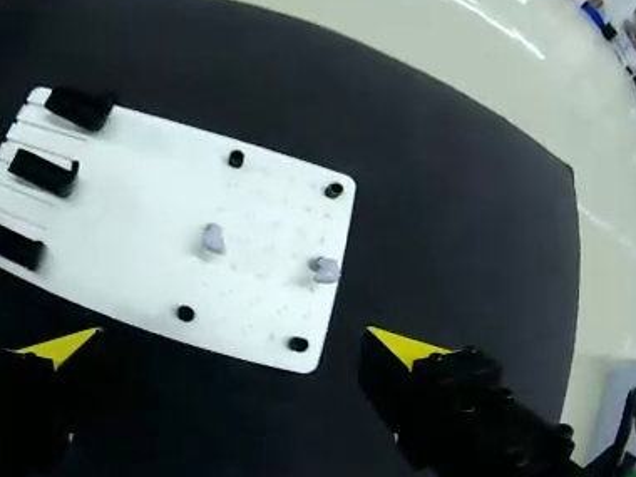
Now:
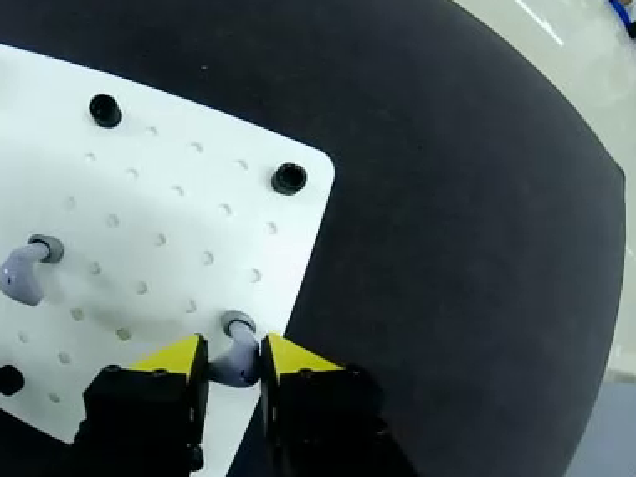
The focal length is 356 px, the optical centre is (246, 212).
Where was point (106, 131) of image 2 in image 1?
[238, 170]
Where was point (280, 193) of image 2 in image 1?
[329, 198]
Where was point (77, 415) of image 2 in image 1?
[231, 332]
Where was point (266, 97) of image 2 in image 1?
[317, 149]
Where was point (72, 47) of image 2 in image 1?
[201, 120]
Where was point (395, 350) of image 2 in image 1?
[403, 282]
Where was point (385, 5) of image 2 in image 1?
[376, 84]
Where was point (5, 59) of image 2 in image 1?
[157, 124]
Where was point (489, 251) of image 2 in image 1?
[452, 226]
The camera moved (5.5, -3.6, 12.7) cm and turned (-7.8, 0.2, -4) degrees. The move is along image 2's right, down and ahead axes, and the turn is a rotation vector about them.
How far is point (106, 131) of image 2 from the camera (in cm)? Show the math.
Match in image 1: (238, 170)
Lens distortion: too large to triangulate
Estimated depth ≈ 13.9 cm
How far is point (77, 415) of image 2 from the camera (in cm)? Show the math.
Match in image 1: (231, 332)
Lens distortion: too large to triangulate
Estimated depth ≈ 11.8 cm
